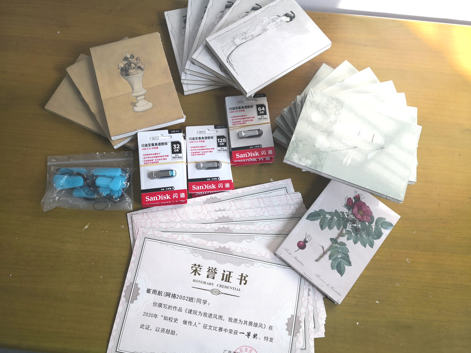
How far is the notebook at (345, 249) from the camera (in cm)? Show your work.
Opposite edges: (370, 193), (306, 278)
True span ≈ 18.4 cm
Span in pixels = √((370 - 306)² + (278 - 193)²) = 106 px
Focal length ≈ 370 px
Distance from the camera = focal length × true span / span in pixels = 370 × 18.4 / 106 = 64.2 cm
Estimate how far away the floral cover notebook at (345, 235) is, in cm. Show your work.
Opposite edges: (369, 193), (306, 278)
True span ≈ 18.4 cm
Span in pixels = √((369 - 306)² + (278 - 193)²) = 106 px
Distance from the camera = focal length × true span / span in pixels = 370 × 18.4 / 106 = 64.2 cm
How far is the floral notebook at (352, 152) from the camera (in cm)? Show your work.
Opposite edges: (297, 123), (412, 164)
True span ≈ 19.4 cm
Span in pixels = √((412 - 297)² + (164 - 123)²) = 122 px
Distance from the camera = focal length × true span / span in pixels = 370 × 19.4 / 122 = 58.8 cm
